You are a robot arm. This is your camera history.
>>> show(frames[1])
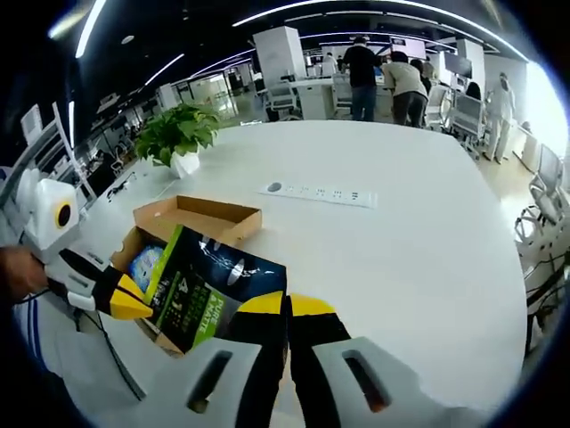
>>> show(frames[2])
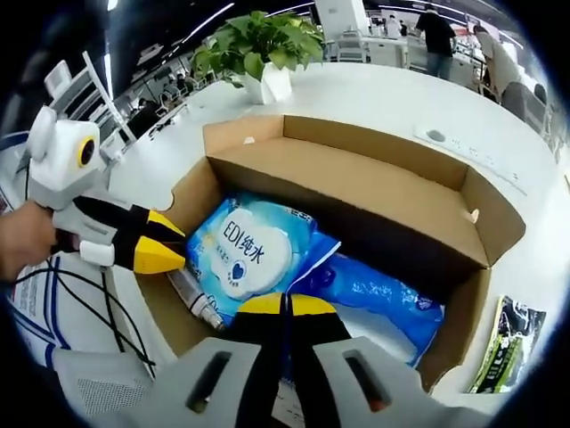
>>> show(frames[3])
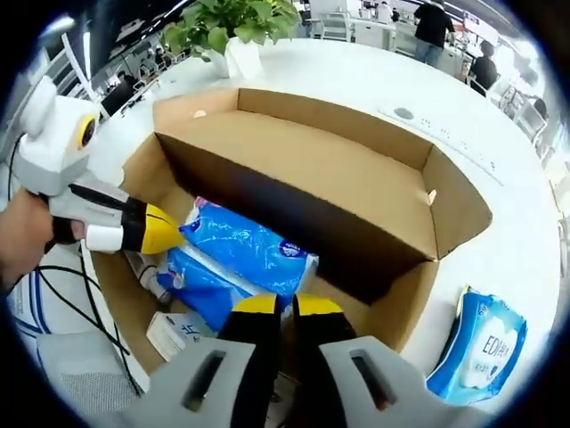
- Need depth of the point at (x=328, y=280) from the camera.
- 15.5 cm
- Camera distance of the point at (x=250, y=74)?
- 41.7 cm
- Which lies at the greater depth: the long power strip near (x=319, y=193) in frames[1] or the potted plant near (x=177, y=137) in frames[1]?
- the potted plant
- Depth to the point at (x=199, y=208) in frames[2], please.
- 22.3 cm
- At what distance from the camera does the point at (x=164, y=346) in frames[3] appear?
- 8.6 cm
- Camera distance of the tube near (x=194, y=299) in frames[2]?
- 16.5 cm
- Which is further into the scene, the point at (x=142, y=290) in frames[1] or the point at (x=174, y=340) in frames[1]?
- the point at (x=142, y=290) in frames[1]
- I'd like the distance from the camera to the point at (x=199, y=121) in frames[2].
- 61.3 cm
